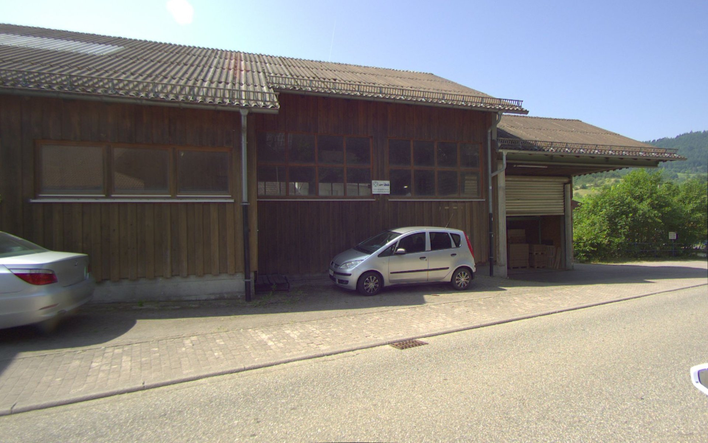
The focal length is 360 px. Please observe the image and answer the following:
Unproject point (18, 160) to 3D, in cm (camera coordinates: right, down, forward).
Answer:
(-619, -112, 666)

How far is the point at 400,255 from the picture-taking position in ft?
28.7

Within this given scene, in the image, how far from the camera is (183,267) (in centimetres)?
739

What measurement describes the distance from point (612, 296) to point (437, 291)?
4.24 meters

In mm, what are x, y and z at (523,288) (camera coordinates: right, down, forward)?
(4237, 1584, 9249)

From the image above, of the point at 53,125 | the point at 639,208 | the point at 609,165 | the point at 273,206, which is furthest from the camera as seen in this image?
the point at 639,208

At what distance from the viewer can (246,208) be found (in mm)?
7875

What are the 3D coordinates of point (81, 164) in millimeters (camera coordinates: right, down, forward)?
(-6213, -1303, 8190)

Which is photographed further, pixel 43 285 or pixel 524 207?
pixel 524 207

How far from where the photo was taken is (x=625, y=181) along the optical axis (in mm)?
26506

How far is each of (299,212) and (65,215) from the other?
5.28 m

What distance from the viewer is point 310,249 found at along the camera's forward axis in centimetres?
1052

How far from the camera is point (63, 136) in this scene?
6826 millimetres

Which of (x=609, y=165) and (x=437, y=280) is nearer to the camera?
(x=437, y=280)

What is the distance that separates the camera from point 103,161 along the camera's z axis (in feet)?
23.3

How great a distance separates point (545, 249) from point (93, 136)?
69.6ft

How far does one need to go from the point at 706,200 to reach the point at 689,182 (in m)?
2.28

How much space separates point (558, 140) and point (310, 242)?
1019 cm

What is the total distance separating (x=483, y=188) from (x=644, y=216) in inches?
789

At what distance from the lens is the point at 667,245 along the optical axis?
2726cm

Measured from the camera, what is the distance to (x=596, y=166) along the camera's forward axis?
1743 cm

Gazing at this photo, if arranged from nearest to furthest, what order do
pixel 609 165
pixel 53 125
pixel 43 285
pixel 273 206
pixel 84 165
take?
pixel 43 285 < pixel 53 125 < pixel 84 165 < pixel 273 206 < pixel 609 165
